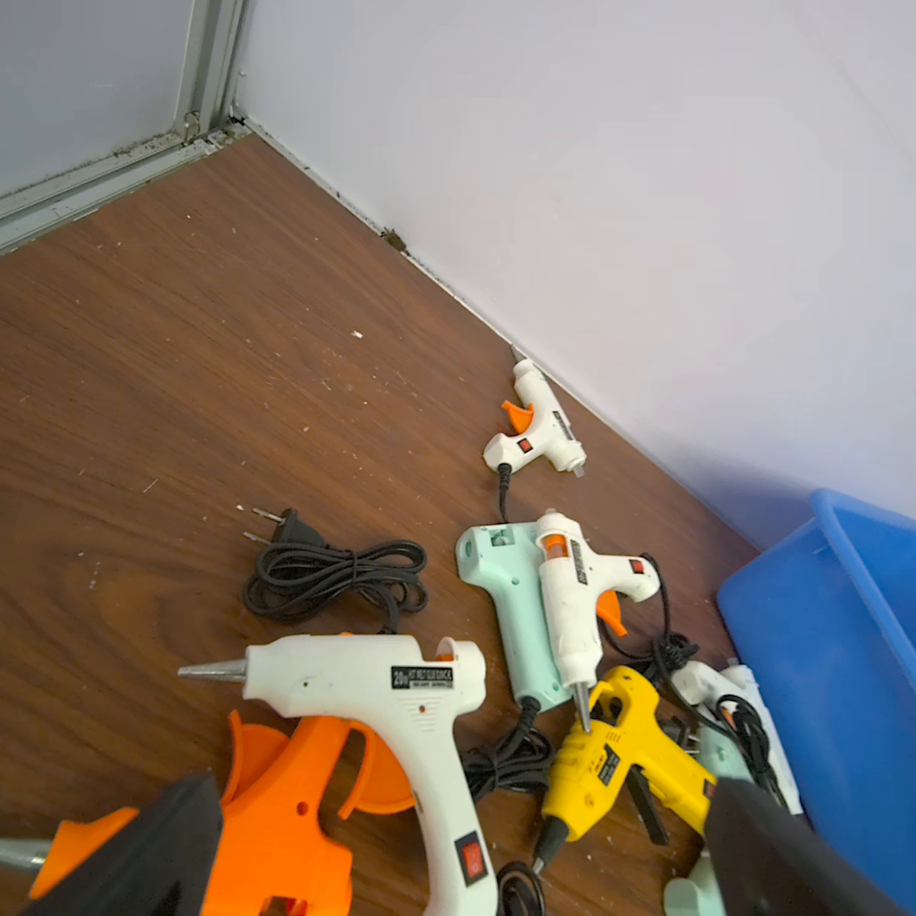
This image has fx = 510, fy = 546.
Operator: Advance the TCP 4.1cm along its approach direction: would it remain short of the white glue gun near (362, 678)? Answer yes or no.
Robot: yes
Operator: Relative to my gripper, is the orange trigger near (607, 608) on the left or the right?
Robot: Right, no doubt.
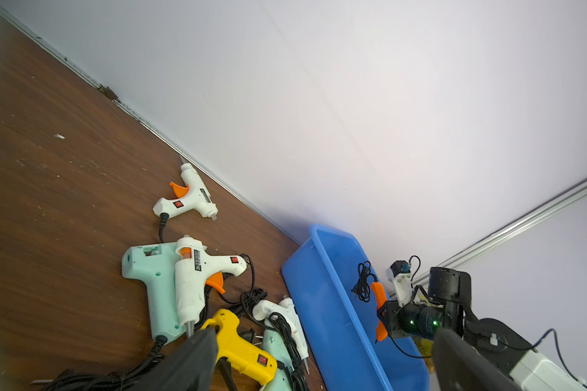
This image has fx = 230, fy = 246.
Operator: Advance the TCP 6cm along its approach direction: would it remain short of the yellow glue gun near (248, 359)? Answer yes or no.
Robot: yes
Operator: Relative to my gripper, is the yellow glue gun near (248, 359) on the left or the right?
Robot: Left, no doubt.
